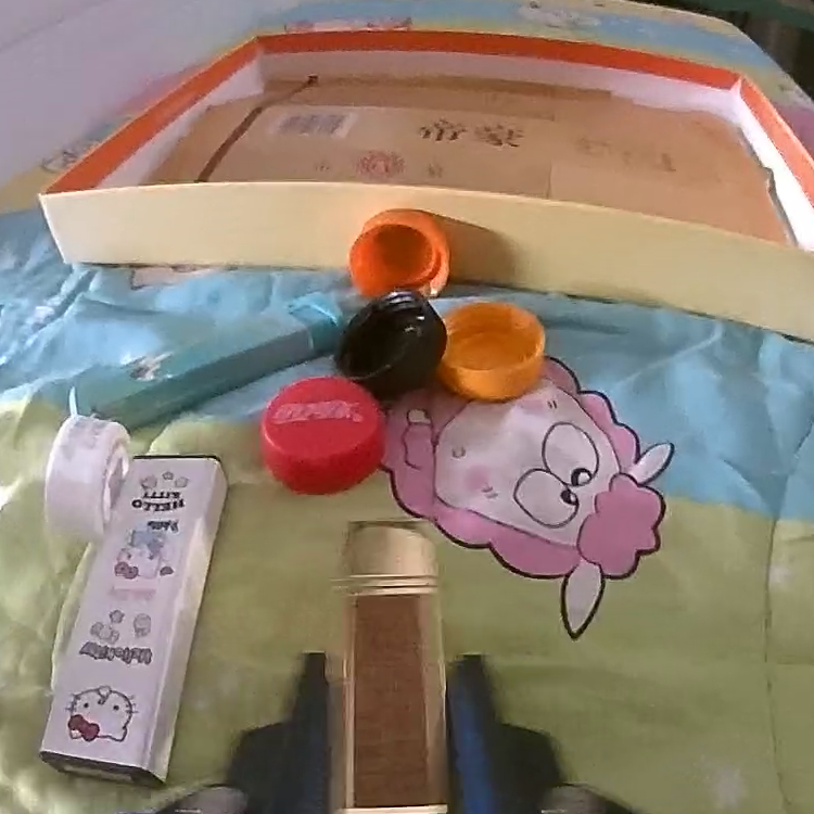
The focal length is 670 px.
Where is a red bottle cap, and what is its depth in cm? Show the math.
Position in the image: (322, 433)
Endpoints: (258, 434), (385, 434)
Size in the image = 385 - 258 = 127 px
Actual size ≈ 3.0 cm
Depth = focal length * actual size / size in the image = 670 * 3.0 / 127 = 15.8 cm
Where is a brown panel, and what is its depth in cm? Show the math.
Position in the image: (391, 681)
Endpoints: (350, 702), (428, 700)
Size in the image = sqrt((428 - 350)^2 + (702 - 700)^2) = 78 px
Actual size ≈ 1.3 cm
Depth = focal length * actual size / size in the image = 670 * 1.3 / 78 = 11.2 cm
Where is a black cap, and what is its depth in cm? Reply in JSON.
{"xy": [393, 344], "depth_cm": 16.9}
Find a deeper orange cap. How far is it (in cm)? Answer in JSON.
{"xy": [402, 252], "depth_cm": 19.6}
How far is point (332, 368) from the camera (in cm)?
18.4
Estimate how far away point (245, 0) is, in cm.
50.3
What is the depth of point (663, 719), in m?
0.121
